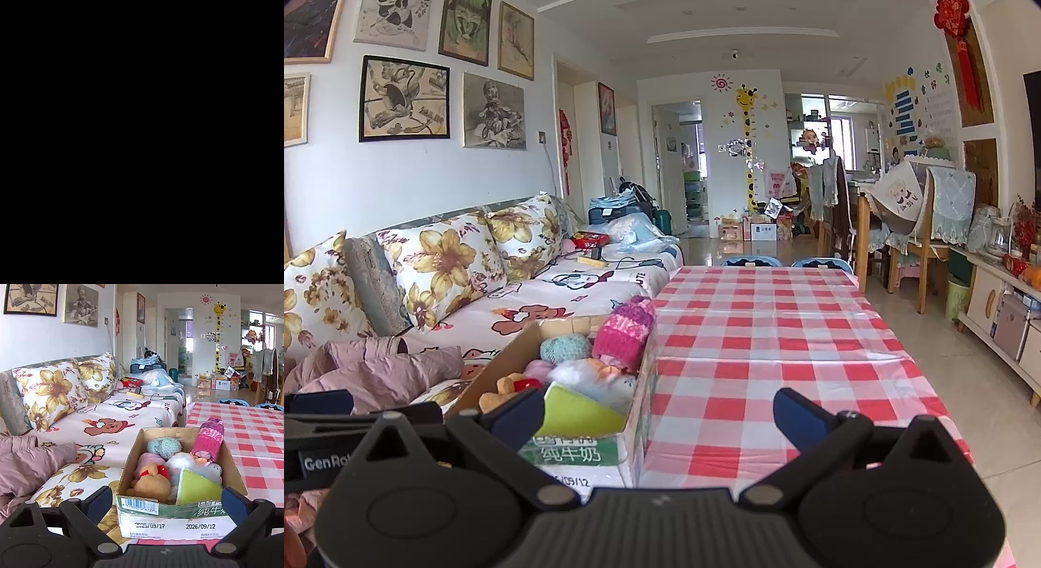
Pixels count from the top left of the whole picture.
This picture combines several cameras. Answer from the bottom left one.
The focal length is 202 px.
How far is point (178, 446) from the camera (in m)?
0.483
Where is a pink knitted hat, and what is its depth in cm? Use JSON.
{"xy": [210, 438], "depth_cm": 42.4}
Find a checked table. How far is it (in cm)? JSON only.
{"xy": [268, 442], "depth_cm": 68.8}
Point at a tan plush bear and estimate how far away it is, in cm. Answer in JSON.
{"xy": [152, 483], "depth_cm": 32.1}
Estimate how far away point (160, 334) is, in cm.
399.7
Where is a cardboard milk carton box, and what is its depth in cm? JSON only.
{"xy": [174, 521], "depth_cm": 29.2}
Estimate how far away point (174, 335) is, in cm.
452.7
